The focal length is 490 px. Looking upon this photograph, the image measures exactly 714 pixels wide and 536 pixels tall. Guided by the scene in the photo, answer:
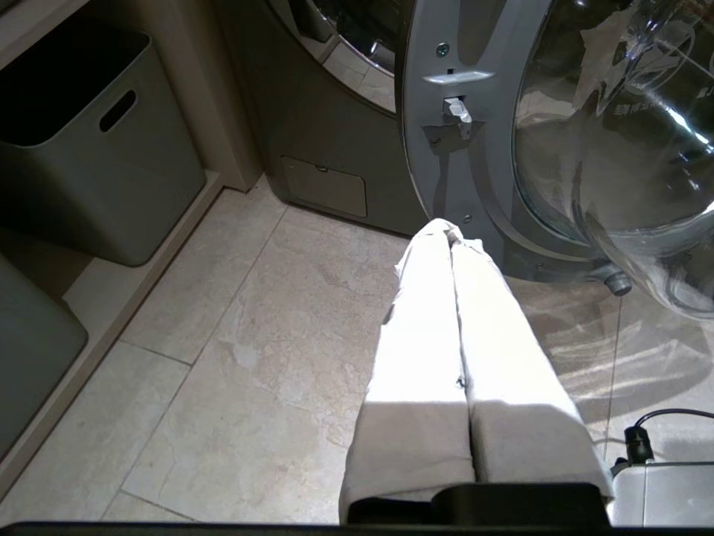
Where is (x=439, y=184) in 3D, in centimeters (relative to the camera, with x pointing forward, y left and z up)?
(36.8, -6.3, 6.3)

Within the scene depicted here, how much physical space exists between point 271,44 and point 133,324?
0.554 meters

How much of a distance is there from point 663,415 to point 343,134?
2.309ft

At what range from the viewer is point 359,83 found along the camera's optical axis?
69.3 centimetres

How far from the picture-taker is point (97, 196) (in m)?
0.772

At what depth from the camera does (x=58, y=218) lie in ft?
2.744

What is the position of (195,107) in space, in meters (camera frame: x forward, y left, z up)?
(0.909, 0.288, 0.289)

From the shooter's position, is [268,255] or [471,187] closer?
[471,187]

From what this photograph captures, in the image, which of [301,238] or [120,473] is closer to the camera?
[120,473]

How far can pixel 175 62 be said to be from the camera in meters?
0.834

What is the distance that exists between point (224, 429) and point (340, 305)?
0.941 feet

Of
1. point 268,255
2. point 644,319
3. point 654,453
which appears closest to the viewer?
point 654,453

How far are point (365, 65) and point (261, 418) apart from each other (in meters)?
0.569

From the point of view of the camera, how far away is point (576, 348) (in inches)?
32.74

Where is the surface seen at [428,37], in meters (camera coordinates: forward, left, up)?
(0.272, -0.040, 0.130)

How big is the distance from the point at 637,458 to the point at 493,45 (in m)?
0.487

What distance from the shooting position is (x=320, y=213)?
3.421 feet

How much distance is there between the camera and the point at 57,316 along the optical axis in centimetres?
79.2

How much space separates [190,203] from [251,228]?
0.414ft

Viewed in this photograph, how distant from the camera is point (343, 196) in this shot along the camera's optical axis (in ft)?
3.082

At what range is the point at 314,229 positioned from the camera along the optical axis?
1.019 m

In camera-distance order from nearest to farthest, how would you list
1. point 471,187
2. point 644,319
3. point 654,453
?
point 471,187
point 654,453
point 644,319

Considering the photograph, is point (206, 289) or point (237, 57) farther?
point (206, 289)
